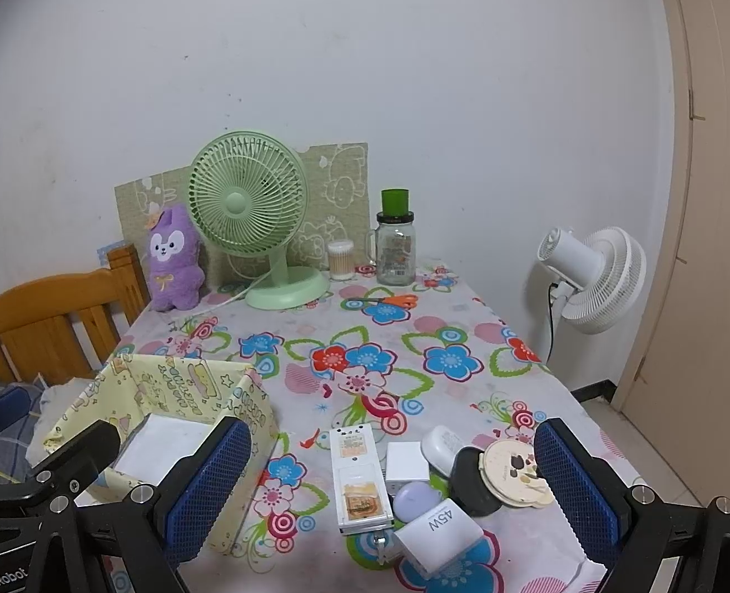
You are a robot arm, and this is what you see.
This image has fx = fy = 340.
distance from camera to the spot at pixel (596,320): 0.662 meters.
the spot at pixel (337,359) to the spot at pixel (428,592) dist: 0.328 meters.
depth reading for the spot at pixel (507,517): 0.231 meters.
